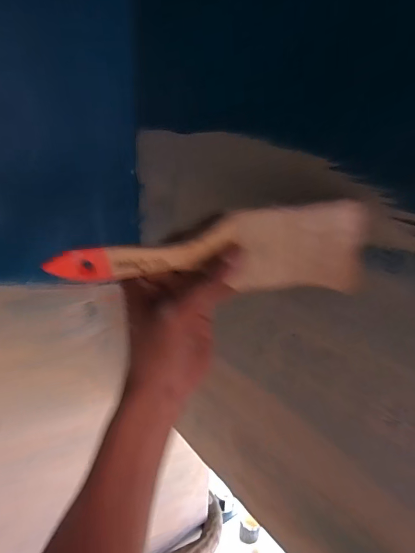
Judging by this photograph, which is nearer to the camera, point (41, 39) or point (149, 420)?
point (149, 420)

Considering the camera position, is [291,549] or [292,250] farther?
[291,549]

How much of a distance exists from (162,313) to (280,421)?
7.68 inches

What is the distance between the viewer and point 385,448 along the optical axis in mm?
250

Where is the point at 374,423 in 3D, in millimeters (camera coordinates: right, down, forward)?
(119, 104, 253)

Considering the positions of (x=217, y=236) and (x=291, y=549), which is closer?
(x=217, y=236)

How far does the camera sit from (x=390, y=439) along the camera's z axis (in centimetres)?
24.6

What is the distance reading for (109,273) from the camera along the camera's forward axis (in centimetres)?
24.5

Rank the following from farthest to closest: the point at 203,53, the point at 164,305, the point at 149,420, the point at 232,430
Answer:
1. the point at 232,430
2. the point at 203,53
3. the point at 149,420
4. the point at 164,305

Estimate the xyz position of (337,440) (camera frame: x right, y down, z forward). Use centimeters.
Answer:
(10.5, 13.3, 28.8)

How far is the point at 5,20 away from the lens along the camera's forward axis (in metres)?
0.519

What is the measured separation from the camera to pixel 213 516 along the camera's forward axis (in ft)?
2.692

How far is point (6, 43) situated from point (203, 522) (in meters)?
0.987

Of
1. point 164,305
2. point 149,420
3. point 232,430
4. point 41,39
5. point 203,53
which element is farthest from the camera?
point 41,39

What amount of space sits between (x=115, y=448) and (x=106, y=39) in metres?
0.623

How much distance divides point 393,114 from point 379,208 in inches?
2.28

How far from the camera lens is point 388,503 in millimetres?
259

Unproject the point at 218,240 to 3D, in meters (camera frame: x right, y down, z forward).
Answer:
(0.007, -0.024, 0.236)

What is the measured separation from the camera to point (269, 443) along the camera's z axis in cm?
36.6

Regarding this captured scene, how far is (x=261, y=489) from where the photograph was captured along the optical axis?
1.285ft

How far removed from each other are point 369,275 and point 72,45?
0.601m

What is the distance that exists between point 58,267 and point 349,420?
24.1 centimetres

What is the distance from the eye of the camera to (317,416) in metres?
0.301
